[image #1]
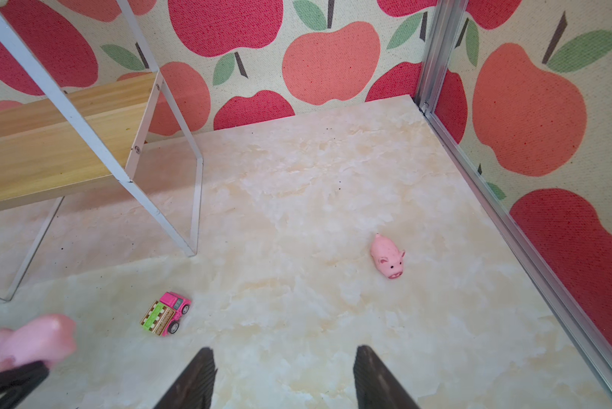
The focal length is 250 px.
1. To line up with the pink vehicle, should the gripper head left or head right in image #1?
left
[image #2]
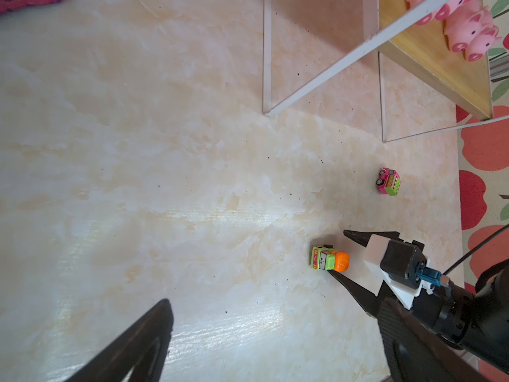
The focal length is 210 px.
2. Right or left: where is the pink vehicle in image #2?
right
